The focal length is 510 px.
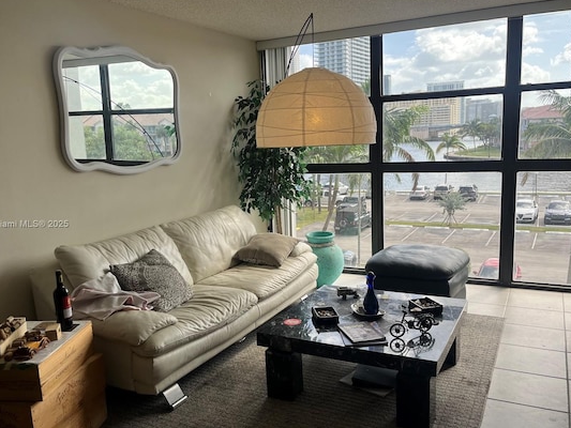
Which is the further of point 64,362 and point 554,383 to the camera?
point 554,383

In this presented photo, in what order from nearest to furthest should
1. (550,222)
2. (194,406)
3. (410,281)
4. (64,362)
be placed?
(64,362), (194,406), (410,281), (550,222)

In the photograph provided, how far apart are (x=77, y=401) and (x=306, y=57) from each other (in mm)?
3901

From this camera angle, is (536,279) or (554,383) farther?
(536,279)

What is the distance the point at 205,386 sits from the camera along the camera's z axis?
9.51 ft

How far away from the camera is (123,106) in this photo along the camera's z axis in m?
3.60

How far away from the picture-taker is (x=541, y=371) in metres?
2.97

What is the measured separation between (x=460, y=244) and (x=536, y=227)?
647 millimetres

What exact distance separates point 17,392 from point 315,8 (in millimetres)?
3161

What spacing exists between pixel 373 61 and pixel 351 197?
4.31 ft

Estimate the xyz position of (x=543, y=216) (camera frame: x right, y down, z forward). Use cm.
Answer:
(220, 2, 439)

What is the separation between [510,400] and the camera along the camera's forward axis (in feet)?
8.77

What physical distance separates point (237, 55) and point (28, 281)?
9.51ft

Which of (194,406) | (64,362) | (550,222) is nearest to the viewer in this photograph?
(64,362)

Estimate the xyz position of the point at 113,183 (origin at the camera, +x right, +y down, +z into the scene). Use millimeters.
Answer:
(-1205, -213, 3524)

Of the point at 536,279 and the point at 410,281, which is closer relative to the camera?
the point at 410,281

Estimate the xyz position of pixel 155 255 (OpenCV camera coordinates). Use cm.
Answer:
(-85, 27, 329)

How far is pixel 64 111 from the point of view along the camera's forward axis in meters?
3.10

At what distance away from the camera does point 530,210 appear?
4417 millimetres

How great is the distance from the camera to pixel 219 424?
8.24 feet

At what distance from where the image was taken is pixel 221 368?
313cm

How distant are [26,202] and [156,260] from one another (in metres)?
0.84

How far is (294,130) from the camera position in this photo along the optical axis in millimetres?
2654
